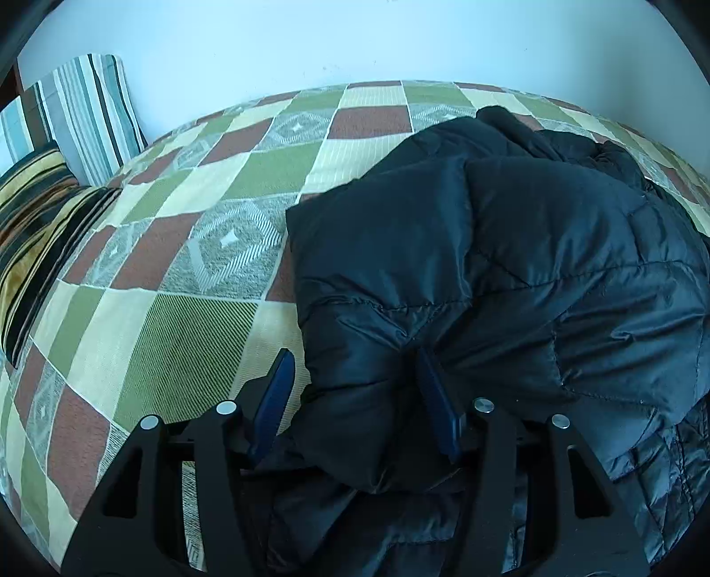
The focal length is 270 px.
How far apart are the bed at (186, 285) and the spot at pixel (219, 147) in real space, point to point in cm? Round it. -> Roughly 28cm
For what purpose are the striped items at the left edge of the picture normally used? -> They appear to be cushions or pillows, which are normally used to support the head or body comfortably.
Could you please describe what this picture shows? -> The picture shows a two-fingered gripper holding a dark, quilted, padded garment above a surface covered in patchwork-patterned fabric, with striped cushions at the left and a pale wall behind.
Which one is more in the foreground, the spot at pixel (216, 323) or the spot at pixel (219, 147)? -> The spot at pixel (216, 323)
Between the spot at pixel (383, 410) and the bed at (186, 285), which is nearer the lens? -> The spot at pixel (383, 410)
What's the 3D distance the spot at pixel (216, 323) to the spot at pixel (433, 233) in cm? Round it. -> Roughly 13cm
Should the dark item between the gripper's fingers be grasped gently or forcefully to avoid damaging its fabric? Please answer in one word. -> Gently
